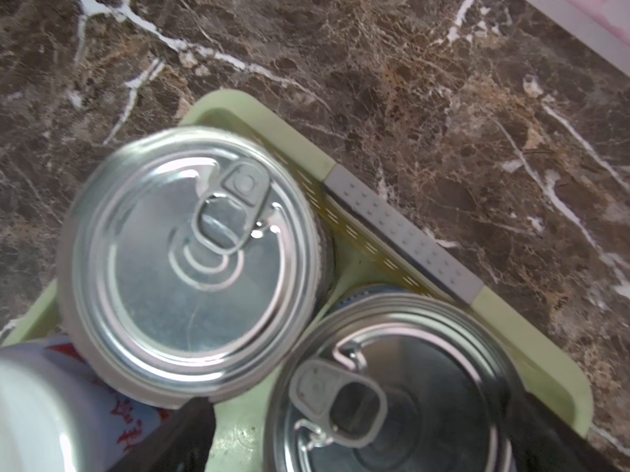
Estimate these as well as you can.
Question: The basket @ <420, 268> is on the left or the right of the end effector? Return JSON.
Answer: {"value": "right"}

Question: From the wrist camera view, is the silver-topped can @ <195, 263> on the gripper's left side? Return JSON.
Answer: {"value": true}

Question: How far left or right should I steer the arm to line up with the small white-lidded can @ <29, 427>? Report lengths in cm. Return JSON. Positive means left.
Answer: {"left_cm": 9.3}

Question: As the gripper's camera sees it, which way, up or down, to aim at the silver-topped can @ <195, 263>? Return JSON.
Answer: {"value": "up"}

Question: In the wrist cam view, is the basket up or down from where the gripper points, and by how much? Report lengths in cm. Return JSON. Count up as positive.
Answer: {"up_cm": 1.7}

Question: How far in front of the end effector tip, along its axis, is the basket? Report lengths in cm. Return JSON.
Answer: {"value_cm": 5.3}

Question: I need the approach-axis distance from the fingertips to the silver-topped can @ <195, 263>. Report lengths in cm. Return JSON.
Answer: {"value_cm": 2.0}

